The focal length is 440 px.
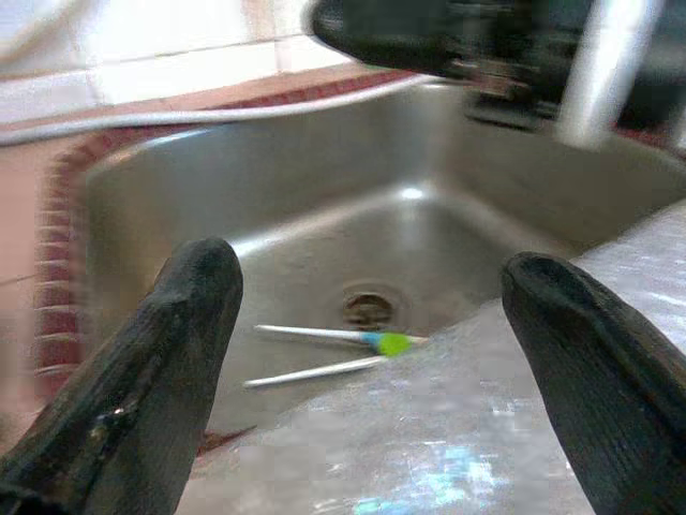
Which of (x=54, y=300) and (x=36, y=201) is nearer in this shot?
(x=54, y=300)

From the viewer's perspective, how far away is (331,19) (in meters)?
0.146

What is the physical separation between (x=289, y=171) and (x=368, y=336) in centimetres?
18.7

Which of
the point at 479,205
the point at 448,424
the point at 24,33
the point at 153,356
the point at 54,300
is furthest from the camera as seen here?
the point at 479,205

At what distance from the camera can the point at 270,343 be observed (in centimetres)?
38.3

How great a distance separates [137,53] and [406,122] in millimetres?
276

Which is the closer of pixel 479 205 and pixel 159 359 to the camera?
pixel 159 359

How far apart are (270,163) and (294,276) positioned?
116mm

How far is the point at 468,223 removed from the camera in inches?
19.79

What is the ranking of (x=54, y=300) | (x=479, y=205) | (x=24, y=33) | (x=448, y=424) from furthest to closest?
1. (x=479, y=205)
2. (x=24, y=33)
3. (x=54, y=300)
4. (x=448, y=424)

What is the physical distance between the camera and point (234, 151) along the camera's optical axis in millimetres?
407

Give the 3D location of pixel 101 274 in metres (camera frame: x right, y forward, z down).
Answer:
(-0.145, 0.258, 0.010)

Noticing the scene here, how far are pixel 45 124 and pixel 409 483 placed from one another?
0.440m

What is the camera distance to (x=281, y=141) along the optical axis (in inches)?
16.68

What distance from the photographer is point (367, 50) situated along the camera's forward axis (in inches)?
5.80

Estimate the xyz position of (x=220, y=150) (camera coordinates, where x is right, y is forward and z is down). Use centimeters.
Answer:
(-11.5, 40.0, -9.9)

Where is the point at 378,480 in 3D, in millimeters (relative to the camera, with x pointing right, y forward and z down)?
(7, 94, 48)

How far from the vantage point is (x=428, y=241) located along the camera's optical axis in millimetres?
490

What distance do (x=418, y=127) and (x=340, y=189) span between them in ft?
0.366

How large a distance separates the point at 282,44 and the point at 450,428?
466 mm

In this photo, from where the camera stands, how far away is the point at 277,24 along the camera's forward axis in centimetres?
45.5

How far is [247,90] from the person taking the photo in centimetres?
45.0
